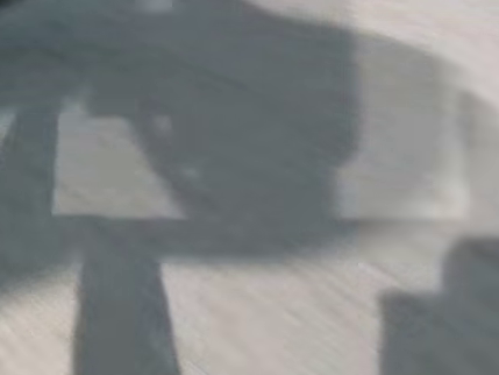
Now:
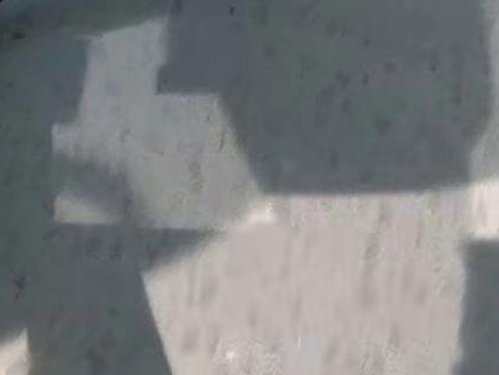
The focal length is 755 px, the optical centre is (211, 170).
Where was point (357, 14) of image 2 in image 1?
[223, 80]
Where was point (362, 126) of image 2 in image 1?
[221, 173]
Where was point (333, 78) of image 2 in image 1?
[200, 132]
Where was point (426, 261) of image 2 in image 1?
[265, 285]
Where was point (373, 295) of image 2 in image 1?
[222, 311]
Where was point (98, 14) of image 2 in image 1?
[4, 67]
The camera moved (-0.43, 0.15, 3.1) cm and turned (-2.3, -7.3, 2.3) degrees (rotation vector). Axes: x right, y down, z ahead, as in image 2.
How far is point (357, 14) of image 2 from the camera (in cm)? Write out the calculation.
In image 1: (223, 80)
Lens distortion: small
Corrected for the turn = (223, 80) rotated by (2.3, 7.3, -2.3) degrees = (316, 46)
Shift in x = 316 − 357 = -41 px
Pixels from centre = 316 − 211 = 105 px
Depth = (focal length × move right − pixels from centre × move ahead) ÷ shift = (755 × (-0.43) − 105 × 3.1) ÷ (-41) = (-324.65 − 325.5) ÷ (-41) = -650.15 ÷ (-41) = 15.9 cm
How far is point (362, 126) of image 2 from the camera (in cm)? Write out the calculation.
In image 1: (221, 173)
Lens distortion: small
Corrected for the turn = (221, 173) rotated by (2.3, 7.3, -2.3) degrees = (317, 140)
Shift in x = 317 − 362 = -45 px
Pixels from centre = 317 − 211 = 106 px
Depth = (focal length × move right − pixels from centre × move ahead) ÷ shift = (755 × (-0.43) − 106 × 3.1) ÷ (-45) = (-324.65 − 328.6) ÷ (-45) = -653.25 ÷ (-45) = 14.5 cm
